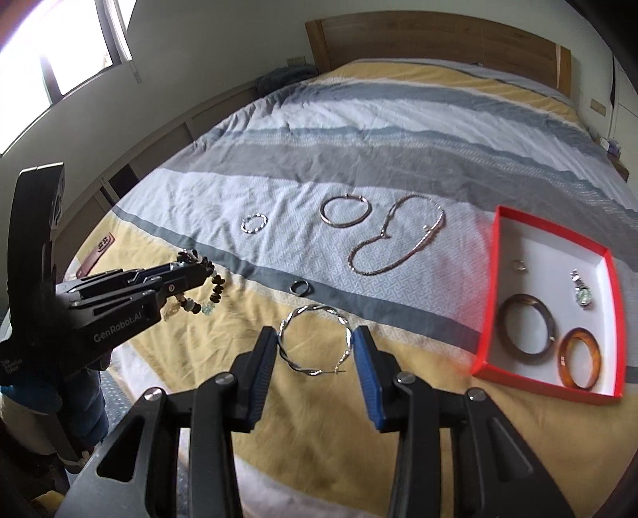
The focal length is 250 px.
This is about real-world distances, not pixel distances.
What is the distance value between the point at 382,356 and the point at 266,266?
0.225m

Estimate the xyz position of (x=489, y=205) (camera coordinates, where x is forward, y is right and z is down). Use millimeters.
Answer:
(279, 249, -91)

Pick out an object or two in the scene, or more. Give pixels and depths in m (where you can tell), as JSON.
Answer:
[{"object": "watch", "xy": [582, 293]}, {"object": "twisted silver hoop", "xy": [314, 339]}, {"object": "red box", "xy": [492, 304], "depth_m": 0.173}]

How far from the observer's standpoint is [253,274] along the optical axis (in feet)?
0.969

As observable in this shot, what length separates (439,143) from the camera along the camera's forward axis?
0.410 metres

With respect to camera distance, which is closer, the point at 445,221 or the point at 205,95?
the point at 445,221

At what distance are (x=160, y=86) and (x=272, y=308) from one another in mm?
1537

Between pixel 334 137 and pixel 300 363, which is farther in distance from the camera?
pixel 334 137

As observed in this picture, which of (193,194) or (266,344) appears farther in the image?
(193,194)

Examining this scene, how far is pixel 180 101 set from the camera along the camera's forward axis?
3.512ft

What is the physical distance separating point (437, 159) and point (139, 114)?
4.785 feet

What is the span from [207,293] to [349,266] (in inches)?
7.06

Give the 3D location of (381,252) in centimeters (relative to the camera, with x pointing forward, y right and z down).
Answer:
(27.2, 7.5, -1.8)

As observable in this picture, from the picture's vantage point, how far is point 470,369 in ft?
0.560

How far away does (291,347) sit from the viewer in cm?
22.4

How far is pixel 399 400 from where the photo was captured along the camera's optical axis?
7.1cm

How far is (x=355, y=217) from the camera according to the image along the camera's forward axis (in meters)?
0.318

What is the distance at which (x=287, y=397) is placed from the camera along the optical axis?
0.192 metres
